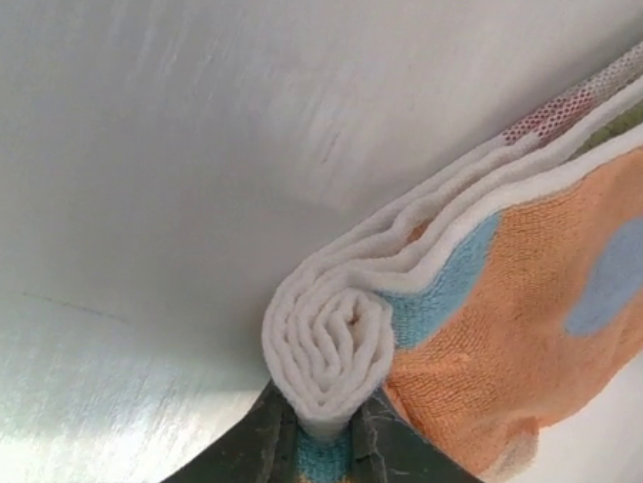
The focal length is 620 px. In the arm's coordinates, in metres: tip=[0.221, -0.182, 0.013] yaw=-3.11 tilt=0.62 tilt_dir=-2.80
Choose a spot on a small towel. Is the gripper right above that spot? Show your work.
Small towel: pixel (477, 307)
Going straight down, the gripper lands at: (308, 359)
Error right in the picture: about 0.044 m
Error up in the picture: about 0.006 m
Picture right, in the arm's axes = (cos(yaw), sin(yaw)) = (cos(-3.11), sin(-3.11)) = (-1.000, -0.032)
Picture up, in the arm's axes = (-sin(yaw), cos(yaw)) = (0.032, -1.000)
Move = error right * picture right + error up * picture up = 0.044 * (-1.000, -0.032) + 0.006 * (0.032, -1.000) = (-0.044, -0.007) m
Goal = tip + move = (0.221, -0.182) + (-0.044, -0.007) = (0.177, -0.189) m
Distance to move = sqrt((-0.044)^2 + (-0.007)^2) = 0.045 m
Lined up (within 0.02 m)? 0.045 >= 0.02, so no
